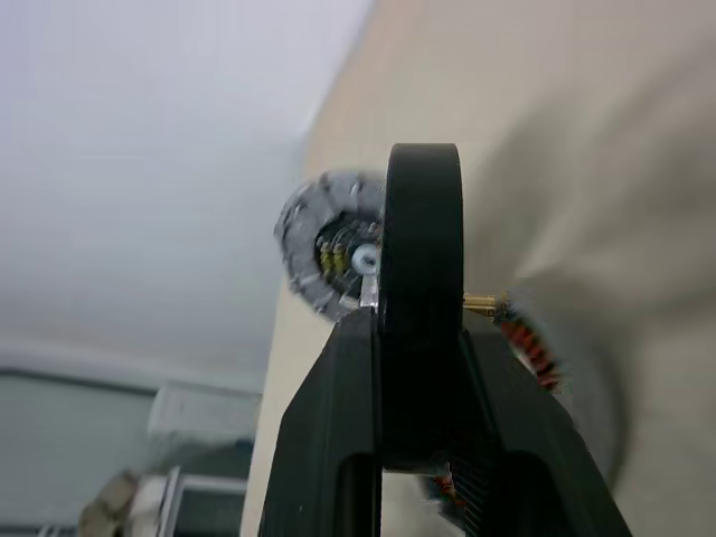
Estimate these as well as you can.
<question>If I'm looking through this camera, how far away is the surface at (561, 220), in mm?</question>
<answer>185 mm</answer>
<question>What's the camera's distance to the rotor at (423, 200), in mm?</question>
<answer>80 mm</answer>
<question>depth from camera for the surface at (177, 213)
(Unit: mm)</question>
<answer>894 mm</answer>
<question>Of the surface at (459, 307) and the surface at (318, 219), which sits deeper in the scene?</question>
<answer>the surface at (318, 219)</answer>
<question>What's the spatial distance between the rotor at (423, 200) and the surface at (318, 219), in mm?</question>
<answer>109 mm</answer>
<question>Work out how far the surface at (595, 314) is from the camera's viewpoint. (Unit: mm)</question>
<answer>160 mm</answer>
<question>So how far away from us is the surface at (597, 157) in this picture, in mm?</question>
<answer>175 mm</answer>
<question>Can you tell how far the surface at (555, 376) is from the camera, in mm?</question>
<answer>142 mm</answer>
